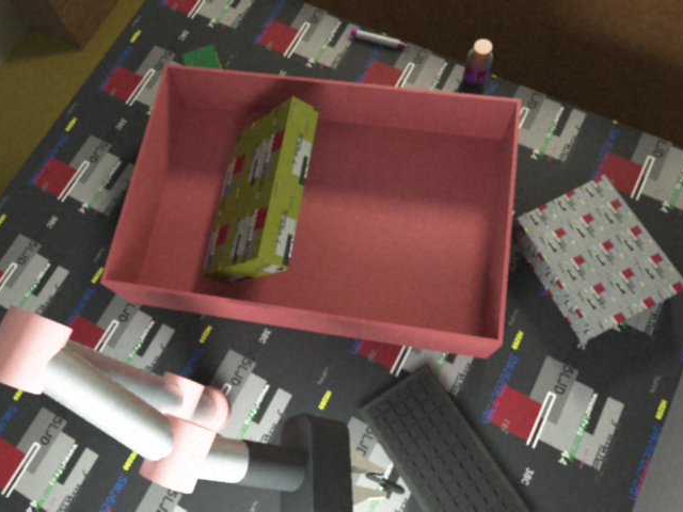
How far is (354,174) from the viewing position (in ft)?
3.492

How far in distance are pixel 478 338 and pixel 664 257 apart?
333 millimetres

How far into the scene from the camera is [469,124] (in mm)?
1045

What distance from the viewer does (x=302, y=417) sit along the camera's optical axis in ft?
2.267

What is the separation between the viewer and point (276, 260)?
84.9 cm

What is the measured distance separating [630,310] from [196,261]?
694 mm

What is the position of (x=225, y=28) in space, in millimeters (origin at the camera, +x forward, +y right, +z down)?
(1185, -233, -458)

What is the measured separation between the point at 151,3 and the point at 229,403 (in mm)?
835

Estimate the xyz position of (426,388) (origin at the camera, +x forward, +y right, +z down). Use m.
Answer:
(0.925, 0.130, 0.205)

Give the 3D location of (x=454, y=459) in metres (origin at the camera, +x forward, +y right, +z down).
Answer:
(0.890, 0.166, 0.301)

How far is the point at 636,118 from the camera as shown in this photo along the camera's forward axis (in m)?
1.453

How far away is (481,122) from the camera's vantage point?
40.65 inches

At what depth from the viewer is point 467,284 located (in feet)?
3.251

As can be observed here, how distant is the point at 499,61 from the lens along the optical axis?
1496 millimetres

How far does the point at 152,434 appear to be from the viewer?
0.547m

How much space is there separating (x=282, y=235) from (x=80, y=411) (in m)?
0.409

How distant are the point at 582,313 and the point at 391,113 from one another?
0.455 metres

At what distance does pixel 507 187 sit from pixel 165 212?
1.921ft
